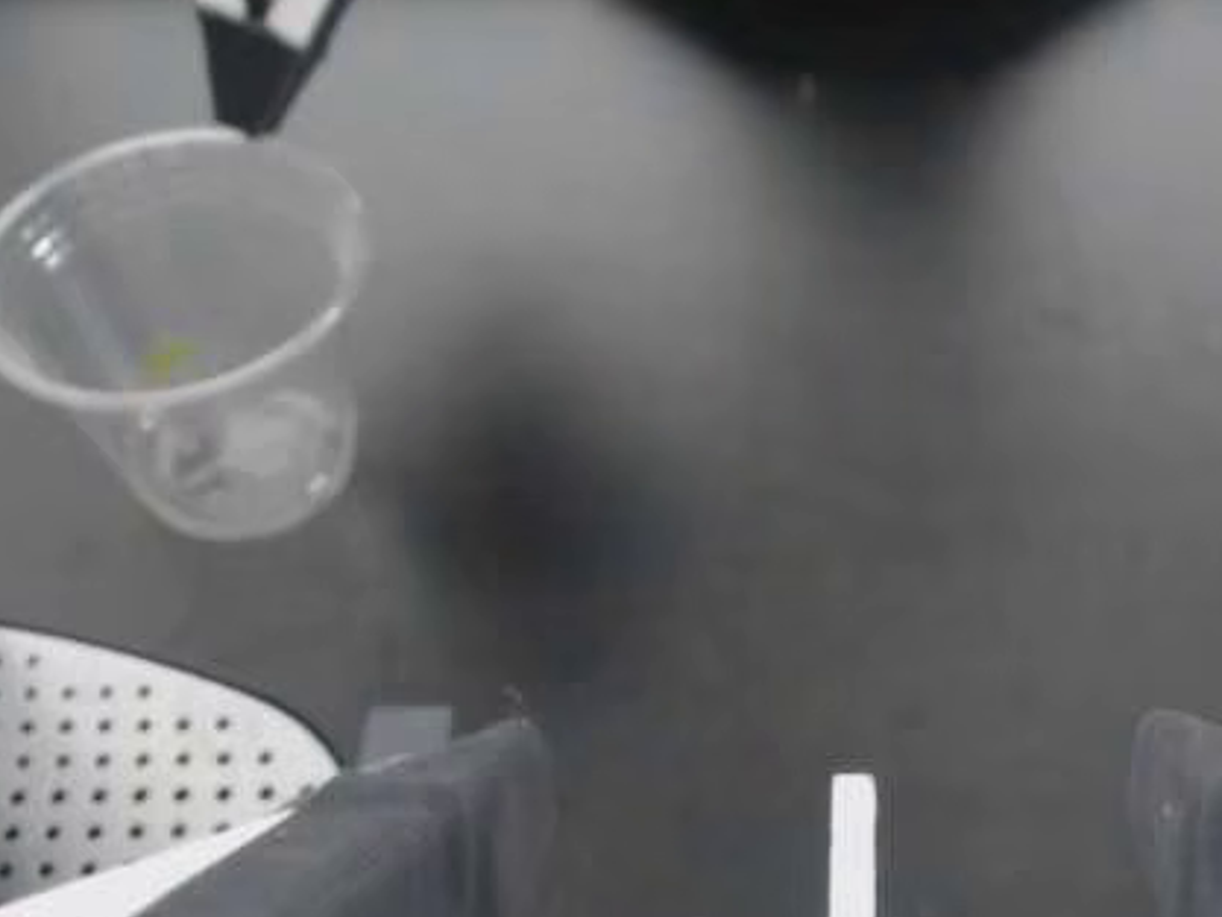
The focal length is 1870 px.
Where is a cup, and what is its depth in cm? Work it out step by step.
Position in the image: (165, 288)
Endpoints: (151, 508), (171, 133)
Span in the image = √((171 − 151)² + (508 − 133)²) = 376 px
True span ≈ 9.3 cm
Depth = focal length × true span / span in the image = 1870 × 9.3 / 376 = 46.3 cm
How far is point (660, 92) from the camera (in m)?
0.57
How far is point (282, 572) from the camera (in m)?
0.47
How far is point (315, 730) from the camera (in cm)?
41.2
